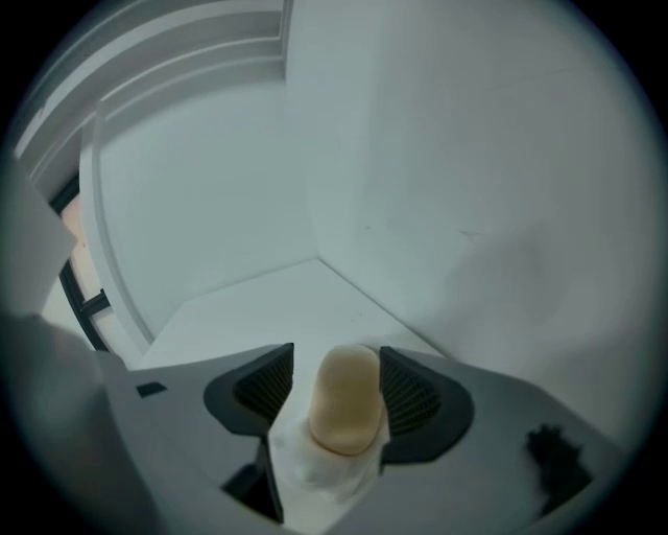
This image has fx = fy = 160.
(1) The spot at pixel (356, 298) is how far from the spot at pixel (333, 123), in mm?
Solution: 374 mm.
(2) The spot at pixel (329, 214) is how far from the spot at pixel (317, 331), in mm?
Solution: 297 mm.
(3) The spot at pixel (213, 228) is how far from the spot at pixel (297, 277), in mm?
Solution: 378 mm.
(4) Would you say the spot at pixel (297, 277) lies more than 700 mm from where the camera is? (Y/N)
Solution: N.
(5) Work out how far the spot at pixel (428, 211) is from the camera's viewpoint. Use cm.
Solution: 15.9 cm.
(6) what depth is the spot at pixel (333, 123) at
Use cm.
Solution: 25.1 cm.
